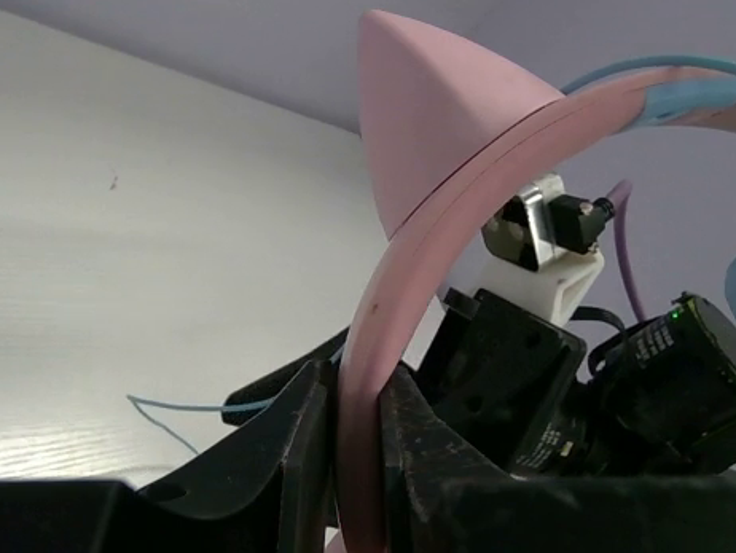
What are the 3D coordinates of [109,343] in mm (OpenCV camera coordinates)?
(-195, 51, 471)

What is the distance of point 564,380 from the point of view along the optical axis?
0.240 metres

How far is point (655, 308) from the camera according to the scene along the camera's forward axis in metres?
0.704

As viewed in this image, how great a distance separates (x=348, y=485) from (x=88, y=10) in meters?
0.654

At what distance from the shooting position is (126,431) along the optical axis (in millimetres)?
440

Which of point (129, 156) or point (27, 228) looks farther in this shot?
point (129, 156)

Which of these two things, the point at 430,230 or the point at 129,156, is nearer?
the point at 430,230

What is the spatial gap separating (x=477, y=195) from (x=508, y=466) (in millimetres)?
153

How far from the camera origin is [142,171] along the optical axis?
0.599 metres

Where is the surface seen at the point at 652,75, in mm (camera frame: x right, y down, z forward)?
(58, -41, 128)

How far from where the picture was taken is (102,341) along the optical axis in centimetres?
46.7

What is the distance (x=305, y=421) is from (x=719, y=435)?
0.239 meters

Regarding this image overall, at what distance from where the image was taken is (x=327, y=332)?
2.165ft

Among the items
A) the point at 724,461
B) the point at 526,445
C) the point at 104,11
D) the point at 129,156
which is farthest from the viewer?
the point at 104,11

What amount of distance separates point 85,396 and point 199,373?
0.100 metres

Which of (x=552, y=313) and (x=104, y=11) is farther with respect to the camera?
(x=104, y=11)

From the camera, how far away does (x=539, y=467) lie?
28.2 cm

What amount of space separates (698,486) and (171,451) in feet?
1.533

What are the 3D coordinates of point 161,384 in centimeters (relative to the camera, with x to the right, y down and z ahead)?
(-16.0, 8.4, 48.1)

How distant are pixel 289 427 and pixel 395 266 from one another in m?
0.040

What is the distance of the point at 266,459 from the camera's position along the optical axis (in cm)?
8.7

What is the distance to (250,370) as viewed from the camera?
0.554m

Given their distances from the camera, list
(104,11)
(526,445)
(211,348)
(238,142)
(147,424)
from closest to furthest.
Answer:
1. (526,445)
2. (147,424)
3. (211,348)
4. (104,11)
5. (238,142)
